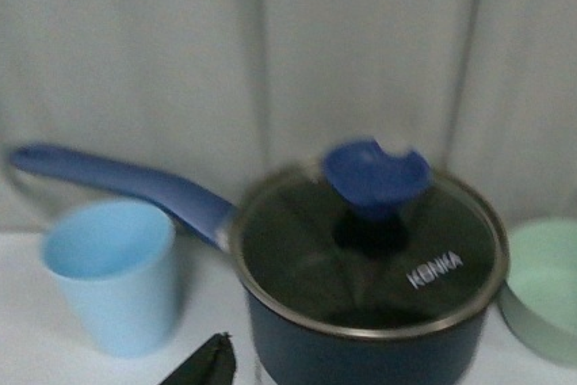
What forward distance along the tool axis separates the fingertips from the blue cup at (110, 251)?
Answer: The blue cup at (110, 251) is 22.6 centimeters ahead.
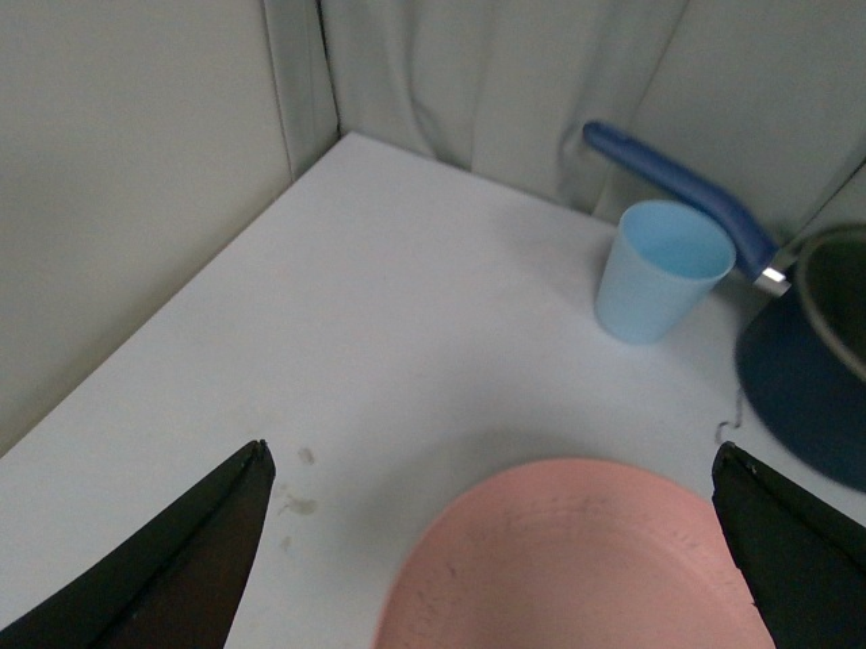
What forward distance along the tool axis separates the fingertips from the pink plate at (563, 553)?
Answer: The pink plate at (563, 553) is 12.1 centimeters ahead.
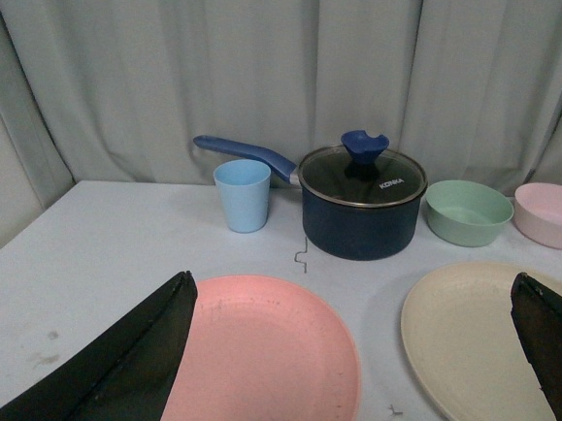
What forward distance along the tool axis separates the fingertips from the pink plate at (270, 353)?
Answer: The pink plate at (270, 353) is 17.0 centimeters ahead.
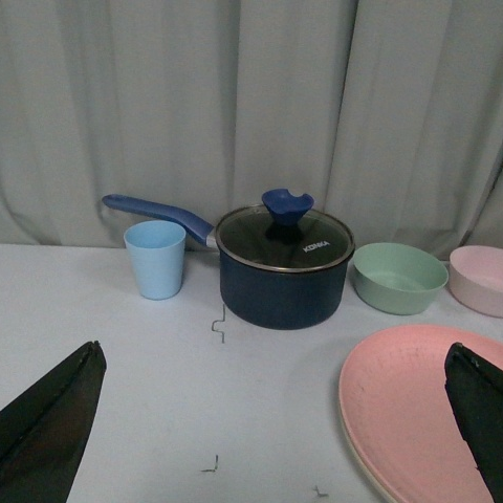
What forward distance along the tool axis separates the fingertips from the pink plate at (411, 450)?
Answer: The pink plate at (411, 450) is 14.7 centimeters ahead.
